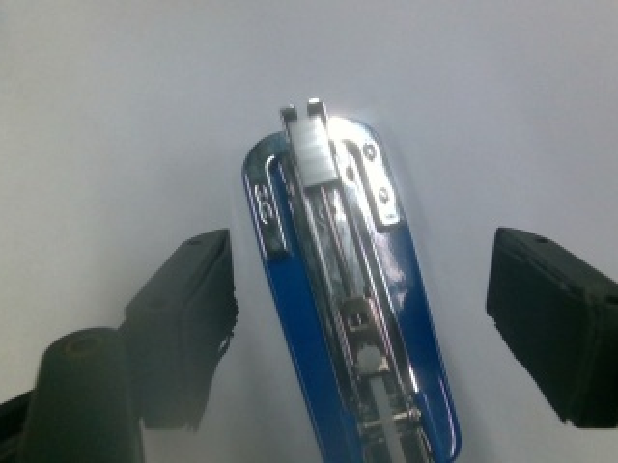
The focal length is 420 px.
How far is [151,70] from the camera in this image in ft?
0.620

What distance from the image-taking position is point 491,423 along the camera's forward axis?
0.147 metres

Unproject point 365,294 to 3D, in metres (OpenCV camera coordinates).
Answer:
(0.018, 0.020, 0.133)

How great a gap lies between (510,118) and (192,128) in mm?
134

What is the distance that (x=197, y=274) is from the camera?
0.268 ft

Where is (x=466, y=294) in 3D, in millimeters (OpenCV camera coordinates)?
(60, 24, 157)

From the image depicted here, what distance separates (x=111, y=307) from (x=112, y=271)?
0.015 meters

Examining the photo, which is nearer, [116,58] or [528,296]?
[528,296]

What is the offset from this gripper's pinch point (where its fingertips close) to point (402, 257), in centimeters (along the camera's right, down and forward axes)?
(2.1, 0.3, 3.8)

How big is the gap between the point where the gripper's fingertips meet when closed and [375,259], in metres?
0.034

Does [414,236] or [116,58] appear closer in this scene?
[414,236]

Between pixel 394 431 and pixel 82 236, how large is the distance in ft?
0.464

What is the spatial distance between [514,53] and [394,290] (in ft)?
0.386

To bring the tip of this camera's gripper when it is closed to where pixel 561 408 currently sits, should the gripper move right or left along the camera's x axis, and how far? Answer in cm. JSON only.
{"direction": "right", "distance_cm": 3.3}

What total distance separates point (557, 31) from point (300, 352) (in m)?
0.172

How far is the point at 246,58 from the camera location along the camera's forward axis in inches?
7.33

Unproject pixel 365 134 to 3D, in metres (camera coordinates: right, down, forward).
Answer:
(0.022, -0.037, 0.158)

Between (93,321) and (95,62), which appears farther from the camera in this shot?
(95,62)

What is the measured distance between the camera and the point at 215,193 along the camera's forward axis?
17.4 cm

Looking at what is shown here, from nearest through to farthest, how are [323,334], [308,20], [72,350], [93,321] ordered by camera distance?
[72,350]
[323,334]
[93,321]
[308,20]

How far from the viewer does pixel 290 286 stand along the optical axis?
15.0 centimetres

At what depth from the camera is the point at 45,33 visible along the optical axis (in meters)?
0.198

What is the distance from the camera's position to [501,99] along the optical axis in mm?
172

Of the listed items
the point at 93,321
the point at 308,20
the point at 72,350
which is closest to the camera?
the point at 72,350

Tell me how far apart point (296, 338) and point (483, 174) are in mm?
98

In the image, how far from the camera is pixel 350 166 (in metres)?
0.153

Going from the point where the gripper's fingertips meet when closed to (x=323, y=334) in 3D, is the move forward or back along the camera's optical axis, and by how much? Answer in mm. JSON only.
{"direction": "forward", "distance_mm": 32}
